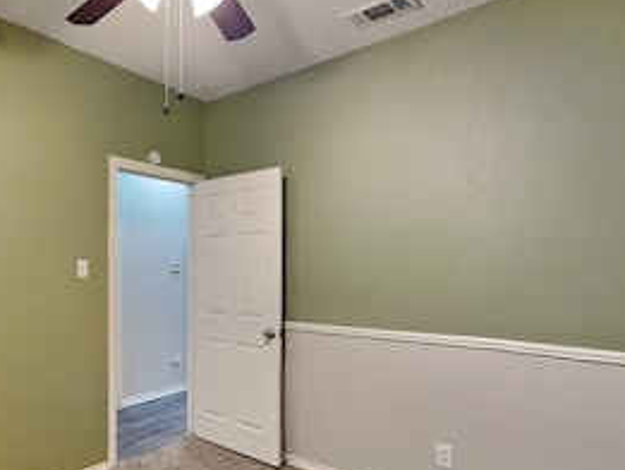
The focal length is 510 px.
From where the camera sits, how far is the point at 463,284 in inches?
115

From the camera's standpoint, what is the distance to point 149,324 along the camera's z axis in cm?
477

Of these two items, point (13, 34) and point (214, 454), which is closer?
point (13, 34)

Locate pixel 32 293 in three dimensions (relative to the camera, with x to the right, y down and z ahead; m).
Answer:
(-1.60, 0.33, 2.54)

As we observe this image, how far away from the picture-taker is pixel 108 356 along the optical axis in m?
2.95

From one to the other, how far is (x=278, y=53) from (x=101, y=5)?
146 cm

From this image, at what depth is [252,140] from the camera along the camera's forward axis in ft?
12.0

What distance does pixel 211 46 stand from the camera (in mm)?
3044

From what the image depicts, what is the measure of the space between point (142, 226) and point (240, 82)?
1929mm

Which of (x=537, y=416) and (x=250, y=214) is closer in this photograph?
(x=537, y=416)

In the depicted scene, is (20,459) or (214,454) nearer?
(20,459)

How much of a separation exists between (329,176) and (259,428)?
5.56ft

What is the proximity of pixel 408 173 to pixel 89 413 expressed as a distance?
2.34 metres

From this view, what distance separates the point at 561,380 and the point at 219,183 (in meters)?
2.26

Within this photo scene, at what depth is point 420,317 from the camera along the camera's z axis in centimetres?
303

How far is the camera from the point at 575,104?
272 centimetres

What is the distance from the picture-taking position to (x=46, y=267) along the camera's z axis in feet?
8.61

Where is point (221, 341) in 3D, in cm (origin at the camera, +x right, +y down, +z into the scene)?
(-71, 77, 357)

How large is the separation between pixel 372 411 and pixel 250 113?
2119 millimetres

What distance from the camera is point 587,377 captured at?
2.62 metres

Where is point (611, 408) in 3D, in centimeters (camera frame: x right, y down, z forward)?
(119, 76, 256)
